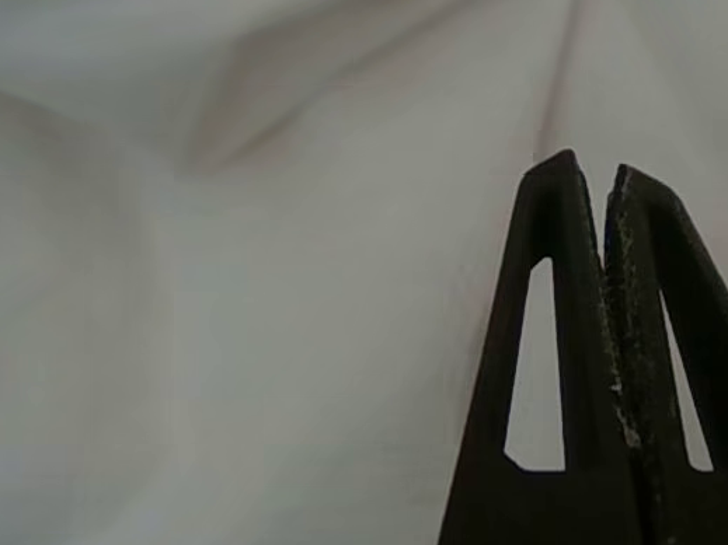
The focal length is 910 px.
Q1. the depth at the surface at (139, 209), in cm?
A1. Approx. 21.9 centimetres.

Q2. How much distance separates the camera from the surface at (34, 411), in cm?
A2. Approx. 21.1 centimetres.

Q3. What's the range from the camera to the surface at (428, 250), in cm?
A3. Approx. 19.9 centimetres.

Q4. The surface at (601, 70) is how far from the camera, in cm?
A4. Approx. 19.3 centimetres.

Q5. How far does the surface at (340, 250) lie from the point of view of this shot, in cm?
A5. Approx. 20.5 centimetres.

